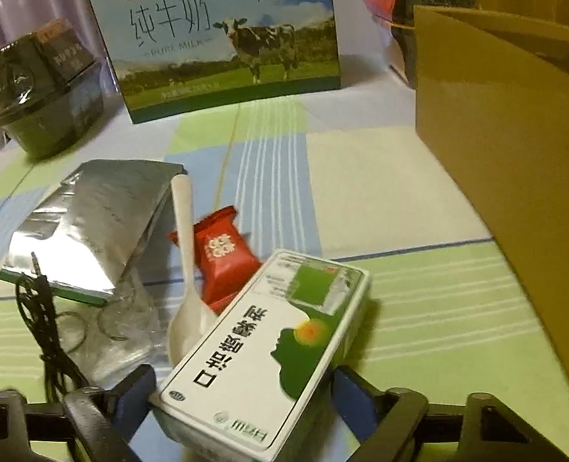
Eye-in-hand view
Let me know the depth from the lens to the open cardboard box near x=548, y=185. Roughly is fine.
6 inches.

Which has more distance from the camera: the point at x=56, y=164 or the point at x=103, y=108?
The point at x=103, y=108.

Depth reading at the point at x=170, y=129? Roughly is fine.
17 inches.

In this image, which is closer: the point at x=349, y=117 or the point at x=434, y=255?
The point at x=434, y=255.

